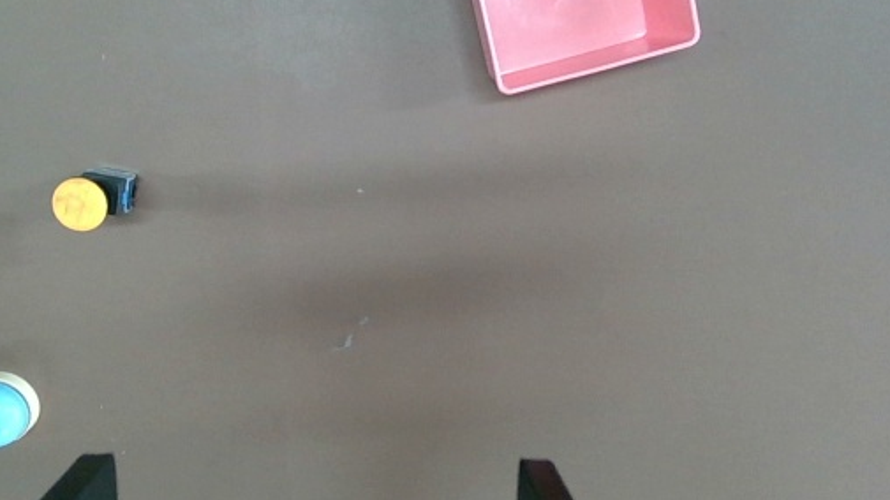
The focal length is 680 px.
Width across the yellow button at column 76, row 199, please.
3.9 cm or so.

